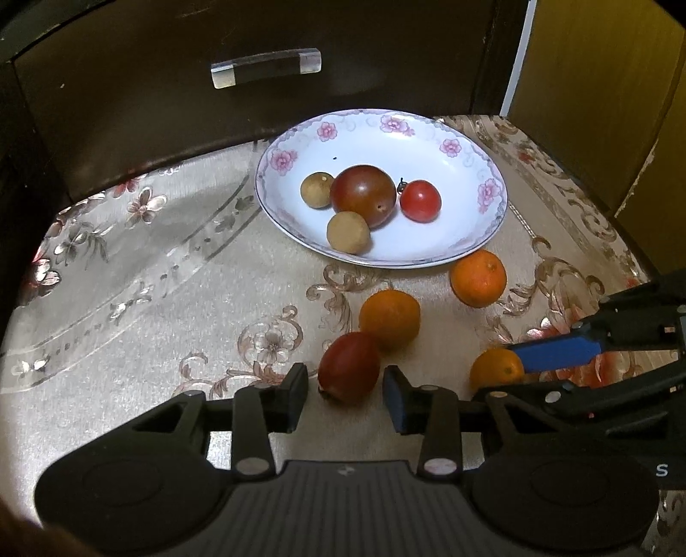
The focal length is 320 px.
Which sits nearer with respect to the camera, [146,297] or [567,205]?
[146,297]

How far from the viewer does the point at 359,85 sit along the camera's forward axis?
0.829 ft

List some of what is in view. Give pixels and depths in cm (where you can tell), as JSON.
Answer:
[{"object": "floral plate", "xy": [479, 226], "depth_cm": 19.5}, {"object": "small red tomato", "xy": [420, 200], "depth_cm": 20.3}, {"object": "clear handle", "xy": [266, 67]}, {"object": "large dark tomato", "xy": [363, 195], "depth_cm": 18.7}]

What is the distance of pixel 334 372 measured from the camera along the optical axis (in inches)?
5.77

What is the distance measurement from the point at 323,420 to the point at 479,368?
3.33 inches

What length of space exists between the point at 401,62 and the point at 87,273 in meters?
0.335

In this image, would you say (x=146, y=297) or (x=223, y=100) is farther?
(x=223, y=100)

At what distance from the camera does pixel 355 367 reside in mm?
147

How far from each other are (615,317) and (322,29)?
29.2 cm

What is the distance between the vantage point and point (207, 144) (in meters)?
0.253

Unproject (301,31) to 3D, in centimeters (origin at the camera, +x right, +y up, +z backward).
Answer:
(-3.6, 22.0, -19.3)

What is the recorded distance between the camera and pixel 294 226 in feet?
0.624

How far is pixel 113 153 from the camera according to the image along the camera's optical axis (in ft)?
0.709

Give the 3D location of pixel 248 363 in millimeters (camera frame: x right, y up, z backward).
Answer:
(-54, -37, -169)

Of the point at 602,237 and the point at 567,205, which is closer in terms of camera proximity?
the point at 602,237

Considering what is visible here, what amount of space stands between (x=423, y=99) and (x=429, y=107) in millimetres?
13

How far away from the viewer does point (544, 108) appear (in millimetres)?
618

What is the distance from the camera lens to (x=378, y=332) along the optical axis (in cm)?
16.1
